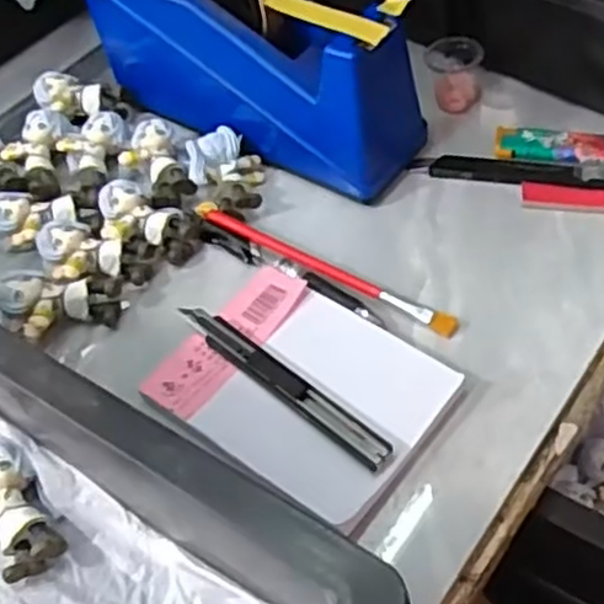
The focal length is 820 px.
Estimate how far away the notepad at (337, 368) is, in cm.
40.3
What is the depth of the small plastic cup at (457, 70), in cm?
53.4
